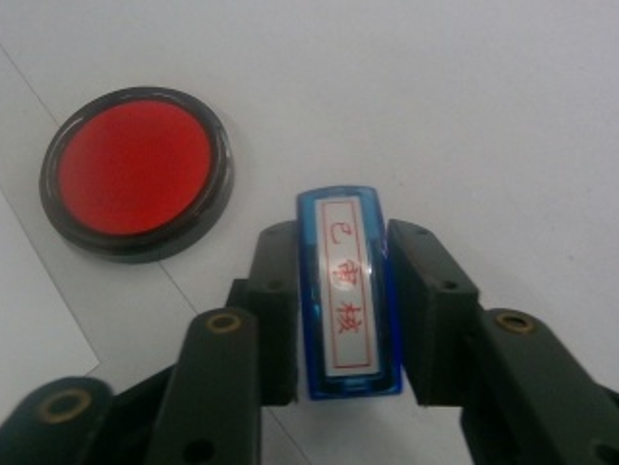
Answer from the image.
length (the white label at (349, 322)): 0.040 meters
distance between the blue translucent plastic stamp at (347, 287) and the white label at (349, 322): 0.007 meters
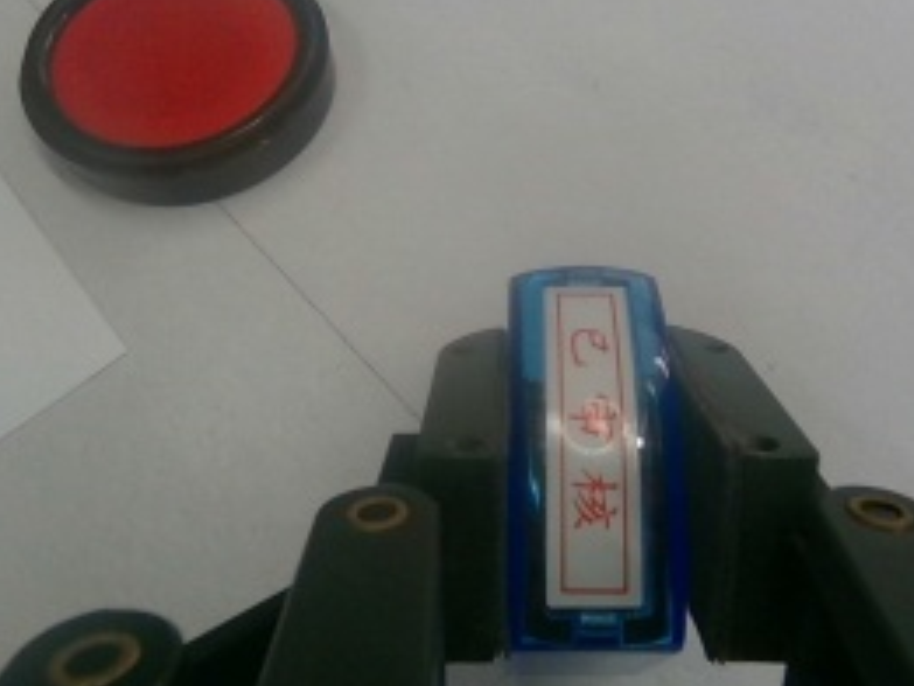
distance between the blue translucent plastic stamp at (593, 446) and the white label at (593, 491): 0.005 meters
